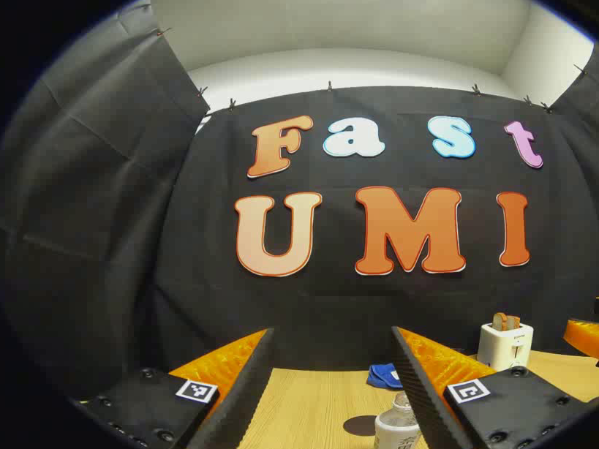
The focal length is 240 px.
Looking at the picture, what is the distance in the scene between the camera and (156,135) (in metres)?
0.903

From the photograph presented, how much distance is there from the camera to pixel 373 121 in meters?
0.899

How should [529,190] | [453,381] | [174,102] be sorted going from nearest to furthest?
1. [453,381]
2. [529,190]
3. [174,102]

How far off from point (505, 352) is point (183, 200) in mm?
1348

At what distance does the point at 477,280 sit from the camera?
57.9 cm

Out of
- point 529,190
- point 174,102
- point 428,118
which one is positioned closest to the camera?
point 529,190

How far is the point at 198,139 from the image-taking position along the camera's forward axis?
1.147m

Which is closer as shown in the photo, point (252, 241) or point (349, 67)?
point (252, 241)

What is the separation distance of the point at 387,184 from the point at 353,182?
0.391 ft

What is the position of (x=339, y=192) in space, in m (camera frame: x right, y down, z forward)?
(0.138, -0.126, 0.795)

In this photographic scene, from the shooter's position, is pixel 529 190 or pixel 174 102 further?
pixel 174 102

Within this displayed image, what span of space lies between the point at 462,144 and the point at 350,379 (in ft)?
3.483

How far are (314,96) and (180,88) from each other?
833 millimetres

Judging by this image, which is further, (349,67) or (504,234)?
(349,67)

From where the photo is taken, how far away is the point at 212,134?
1123mm

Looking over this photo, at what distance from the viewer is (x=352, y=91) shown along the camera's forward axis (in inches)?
39.93

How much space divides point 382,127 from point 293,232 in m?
0.621

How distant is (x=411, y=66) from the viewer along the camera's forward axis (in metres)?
1.056

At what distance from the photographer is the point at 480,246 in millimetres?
602

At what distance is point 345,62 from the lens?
123.8 cm

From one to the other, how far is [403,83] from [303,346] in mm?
1559

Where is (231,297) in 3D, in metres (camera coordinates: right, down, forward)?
(-0.242, 0.284, 0.752)

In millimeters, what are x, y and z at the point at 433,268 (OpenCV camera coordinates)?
(410, 156, 625)
